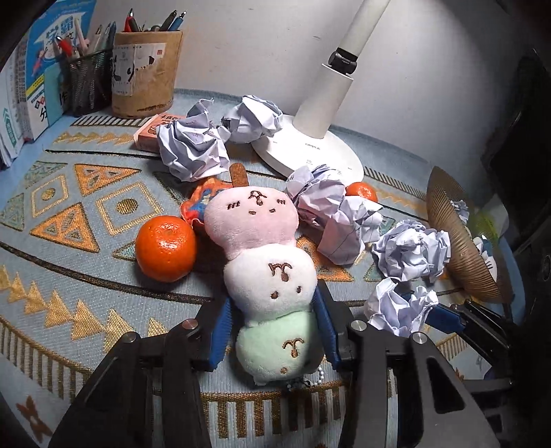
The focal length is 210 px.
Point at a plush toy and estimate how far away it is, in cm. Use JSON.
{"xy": [270, 282], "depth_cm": 9.5}
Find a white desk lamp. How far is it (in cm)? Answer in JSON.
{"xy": [305, 140], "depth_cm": 25.2}
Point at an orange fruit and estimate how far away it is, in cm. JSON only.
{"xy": [165, 241], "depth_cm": 10.2}
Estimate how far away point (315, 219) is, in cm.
16.6
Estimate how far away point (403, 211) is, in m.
0.273
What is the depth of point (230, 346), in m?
0.109
